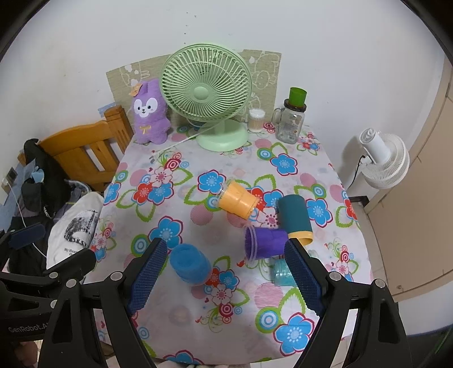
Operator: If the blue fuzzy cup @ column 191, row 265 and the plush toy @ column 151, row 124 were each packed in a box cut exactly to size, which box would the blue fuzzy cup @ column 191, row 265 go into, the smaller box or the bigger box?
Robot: the smaller box
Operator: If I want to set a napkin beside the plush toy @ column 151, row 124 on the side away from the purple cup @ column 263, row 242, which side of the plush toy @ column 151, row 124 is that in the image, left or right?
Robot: left
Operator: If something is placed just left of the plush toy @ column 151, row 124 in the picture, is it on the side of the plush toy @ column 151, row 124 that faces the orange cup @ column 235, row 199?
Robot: no
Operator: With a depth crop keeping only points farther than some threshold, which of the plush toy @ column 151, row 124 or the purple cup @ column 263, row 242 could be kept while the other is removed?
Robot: the plush toy
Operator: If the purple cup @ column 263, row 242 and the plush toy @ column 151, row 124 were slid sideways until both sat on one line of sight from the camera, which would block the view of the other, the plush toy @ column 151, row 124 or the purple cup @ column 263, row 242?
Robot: the purple cup
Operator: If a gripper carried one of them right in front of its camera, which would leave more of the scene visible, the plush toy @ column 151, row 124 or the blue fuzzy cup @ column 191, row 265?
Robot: the blue fuzzy cup
